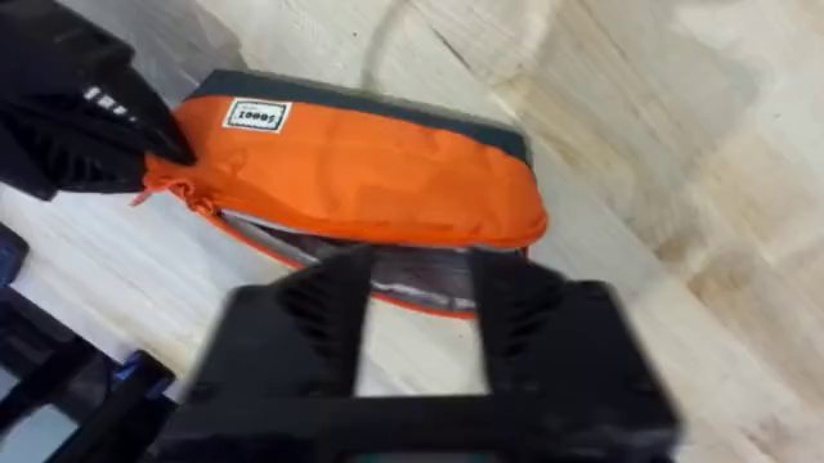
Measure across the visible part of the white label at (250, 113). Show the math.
Actual size: about 3.5 cm
Endpoints: (228, 112), (286, 117)
Size in pixels = sqrt((286 - 228)^2 + (117 - 112)^2) = 58 px
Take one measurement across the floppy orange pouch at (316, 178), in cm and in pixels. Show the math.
Actual size: about 19.6 cm
Endpoints: (189, 143), (535, 239)
Size in pixels = sqrt((535 - 189)^2 + (239 - 143)^2) = 359 px
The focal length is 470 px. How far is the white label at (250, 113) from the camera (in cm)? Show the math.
Depth = focal length * actual size / size in pixels = 470 * 3.5 / 58 = 28.4 cm
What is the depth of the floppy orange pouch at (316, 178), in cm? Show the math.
Depth = focal length * actual size / size in pixels = 470 * 19.6 / 359 = 25.7 cm
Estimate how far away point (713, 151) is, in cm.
27.1
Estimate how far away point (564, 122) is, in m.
0.28
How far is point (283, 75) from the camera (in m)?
0.30
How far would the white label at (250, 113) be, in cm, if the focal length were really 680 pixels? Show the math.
Depth = focal length * actual size / size in pixels = 680 * 3.5 / 58 = 41.0 cm
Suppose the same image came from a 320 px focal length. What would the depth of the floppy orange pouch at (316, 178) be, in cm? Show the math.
Depth = focal length * actual size / size in pixels = 320 * 19.6 / 359 = 17.5 cm
